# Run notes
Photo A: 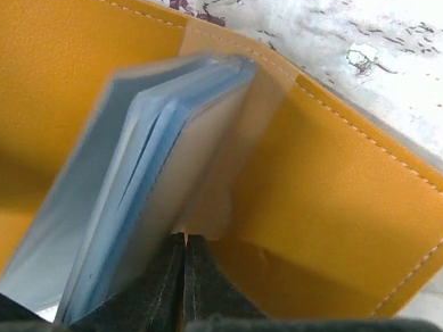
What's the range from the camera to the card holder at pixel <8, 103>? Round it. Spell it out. eleven centimetres
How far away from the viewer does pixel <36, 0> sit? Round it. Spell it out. ten centimetres
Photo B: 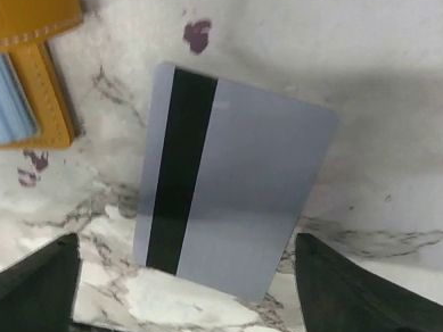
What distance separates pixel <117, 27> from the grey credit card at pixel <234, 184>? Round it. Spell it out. six centimetres
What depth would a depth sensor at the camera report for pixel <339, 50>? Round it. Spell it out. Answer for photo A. thirteen centimetres
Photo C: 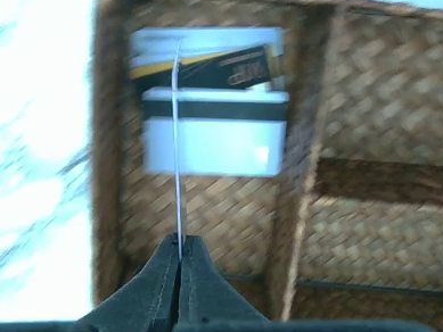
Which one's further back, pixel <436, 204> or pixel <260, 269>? pixel <260, 269>
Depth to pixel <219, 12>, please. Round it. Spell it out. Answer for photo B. twelve centimetres
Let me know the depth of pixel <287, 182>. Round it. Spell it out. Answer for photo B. fourteen centimetres
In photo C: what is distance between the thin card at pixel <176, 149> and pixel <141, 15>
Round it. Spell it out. eight centimetres
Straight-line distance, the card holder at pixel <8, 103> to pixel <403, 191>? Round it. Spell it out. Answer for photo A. ten centimetres
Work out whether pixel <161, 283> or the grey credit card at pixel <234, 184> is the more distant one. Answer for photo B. pixel <161, 283>
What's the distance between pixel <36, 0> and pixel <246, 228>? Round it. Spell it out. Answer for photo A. eight centimetres
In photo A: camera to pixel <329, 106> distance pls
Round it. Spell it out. twelve centimetres
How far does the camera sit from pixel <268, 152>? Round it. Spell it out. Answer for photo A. thirteen centimetres
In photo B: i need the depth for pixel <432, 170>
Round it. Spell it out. thirteen centimetres
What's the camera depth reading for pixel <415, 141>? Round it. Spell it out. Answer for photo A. twelve centimetres
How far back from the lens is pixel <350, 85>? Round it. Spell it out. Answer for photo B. twelve centimetres
